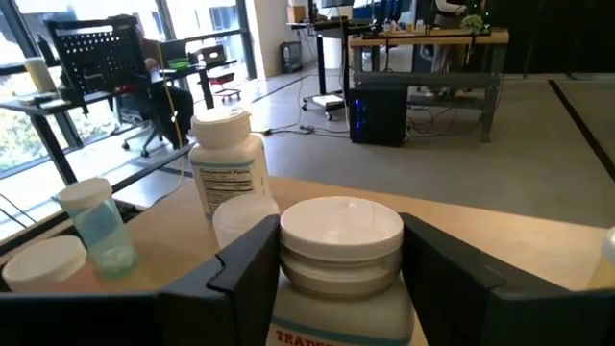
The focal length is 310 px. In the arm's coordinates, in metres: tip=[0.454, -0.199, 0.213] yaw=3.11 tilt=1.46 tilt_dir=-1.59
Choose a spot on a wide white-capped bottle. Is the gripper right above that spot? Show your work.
Wide white-capped bottle: pixel (338, 259)
Spot straight below the gripper: (343, 225)
Gap right in the picture ≈ -0.003 m
Gap up in the picture ≈ -0.025 m
Picture right, in the arm's axes = (cos(yaw), sin(yaw)) = (cos(3.11), sin(3.11)) = (-1.000, 0.032)
Picture up, in the arm's axes = (-sin(yaw), cos(yaw)) = (-0.032, -1.000)
Move = gap right · picture right + gap up · picture up = -0.003 · (-1.000, 0.032) + (-0.025) · (-0.032, -1.000) = (0.004, 0.025) m
Goal = tip + move = (0.454, -0.199) + (0.004, 0.025) = (0.458, -0.174) m
Distance to move = √(0.004² + 0.025²) = 0.025 m
Lined up (within 0.02 m)? 0.025 ≥ 0.02, so no
